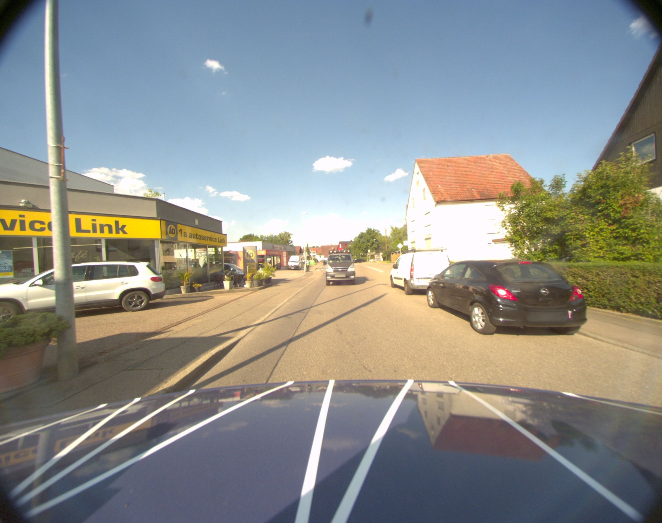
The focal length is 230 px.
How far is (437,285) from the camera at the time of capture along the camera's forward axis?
21.1ft

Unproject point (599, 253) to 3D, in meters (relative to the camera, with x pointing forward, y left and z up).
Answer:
(6.23, -7.14, 0.29)

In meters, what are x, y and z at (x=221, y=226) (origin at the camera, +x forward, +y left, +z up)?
(15.58, 7.42, 2.54)

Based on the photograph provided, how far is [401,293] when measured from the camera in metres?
10.6

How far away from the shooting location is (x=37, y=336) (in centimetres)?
266

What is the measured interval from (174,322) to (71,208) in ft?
19.8

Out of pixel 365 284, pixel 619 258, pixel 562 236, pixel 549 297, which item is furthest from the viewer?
pixel 365 284

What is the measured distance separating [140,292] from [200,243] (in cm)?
557

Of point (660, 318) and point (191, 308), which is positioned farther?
point (191, 308)

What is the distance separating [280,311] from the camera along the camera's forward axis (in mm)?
7722

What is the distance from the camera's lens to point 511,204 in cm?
987

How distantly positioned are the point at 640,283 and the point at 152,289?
12674 mm

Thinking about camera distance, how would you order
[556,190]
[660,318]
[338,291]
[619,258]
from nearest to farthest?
1. [660,318]
2. [619,258]
3. [556,190]
4. [338,291]

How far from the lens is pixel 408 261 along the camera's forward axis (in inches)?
384

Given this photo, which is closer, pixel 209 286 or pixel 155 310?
pixel 155 310

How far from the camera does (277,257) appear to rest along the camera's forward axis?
38471 millimetres

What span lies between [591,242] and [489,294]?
4859mm

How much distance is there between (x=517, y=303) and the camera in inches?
155

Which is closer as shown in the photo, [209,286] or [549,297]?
[549,297]

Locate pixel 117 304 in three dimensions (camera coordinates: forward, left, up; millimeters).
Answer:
(7301, 6740, -1270)

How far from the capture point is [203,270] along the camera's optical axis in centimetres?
1643

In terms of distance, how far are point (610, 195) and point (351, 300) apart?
7785 mm

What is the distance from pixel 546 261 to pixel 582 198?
236 centimetres
